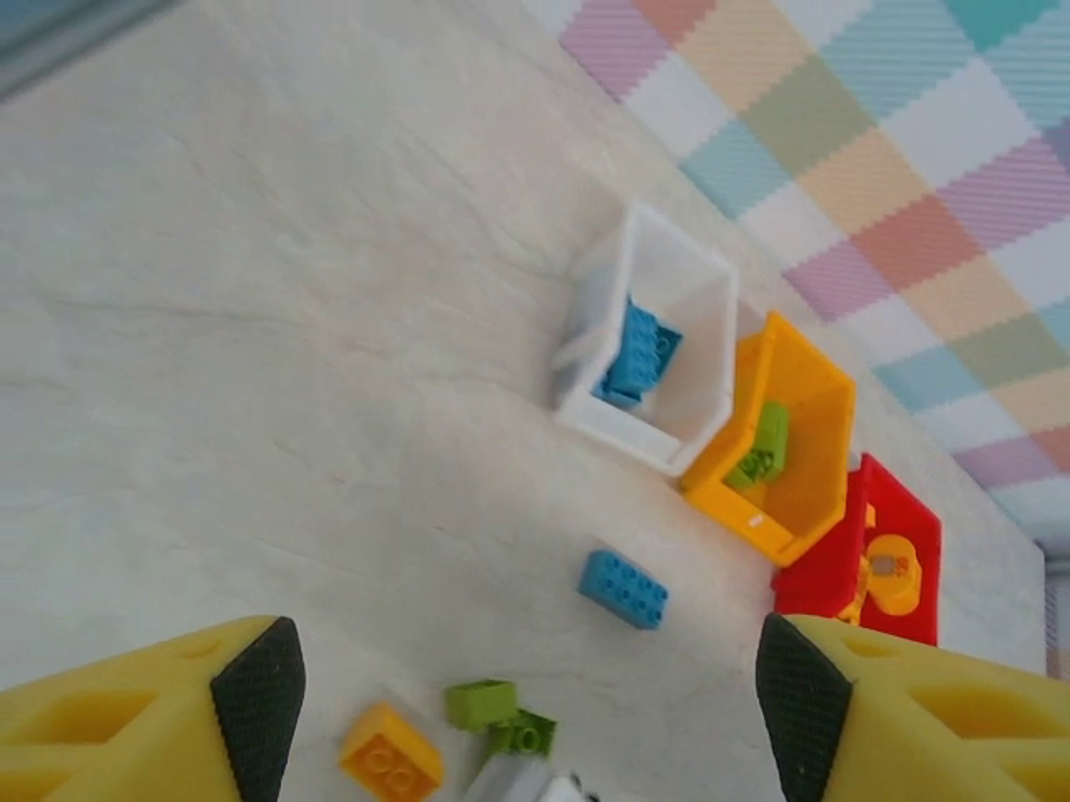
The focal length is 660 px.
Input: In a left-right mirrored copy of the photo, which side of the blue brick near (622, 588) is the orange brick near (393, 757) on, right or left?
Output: Right
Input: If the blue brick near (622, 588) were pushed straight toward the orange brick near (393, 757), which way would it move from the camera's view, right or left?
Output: Left
